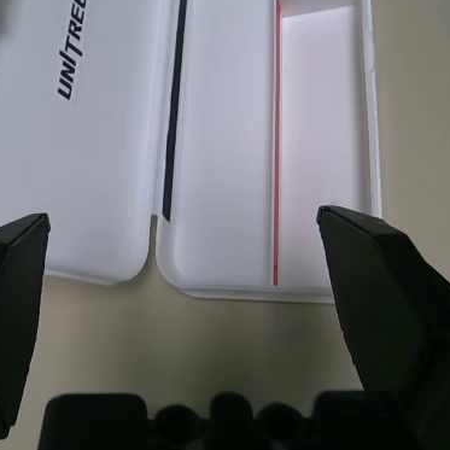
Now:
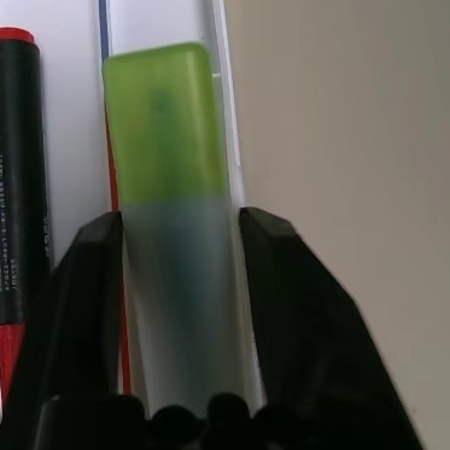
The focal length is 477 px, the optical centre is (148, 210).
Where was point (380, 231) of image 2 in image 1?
out of view
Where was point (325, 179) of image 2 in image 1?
[439, 52]
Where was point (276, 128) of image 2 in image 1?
[402, 22]
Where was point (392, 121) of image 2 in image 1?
out of view
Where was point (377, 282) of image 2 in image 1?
out of view
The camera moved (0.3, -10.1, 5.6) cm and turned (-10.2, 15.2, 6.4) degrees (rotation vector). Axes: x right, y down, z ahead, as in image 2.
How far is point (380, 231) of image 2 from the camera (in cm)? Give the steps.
Same point in image 1: out of view, so can't triangulate
Depth ≈ 14.1 cm
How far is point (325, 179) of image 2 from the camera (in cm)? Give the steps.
Same point in image 1: (439, 52)
Lens distortion: small
Corrected for the turn = (439, 52) rotated by (10.2, -15.2, -6.4) degrees = (279, -49)
Disparity in y = -49 - 179 = -228 px
Pixels from centre = -49 - 210 = -259 px
Depth = (focal length × move down - pixels from centre × move ahead) / disparity = (477 × (-10.1) - (-259) × 5.6) / (-228) = (-4817.7 - (-1450.4)) / (-228) = -3367.3 / (-228) = 14.8 cm
